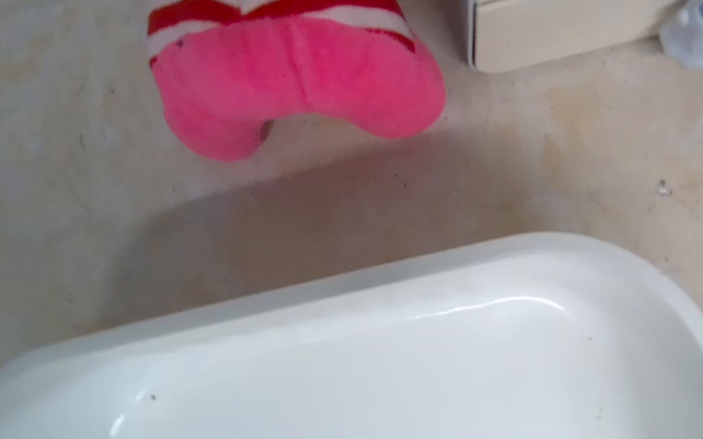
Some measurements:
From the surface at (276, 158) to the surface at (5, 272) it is 0.14m.
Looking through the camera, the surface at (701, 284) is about 0.17m away.
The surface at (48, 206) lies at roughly 0.25m from the camera.
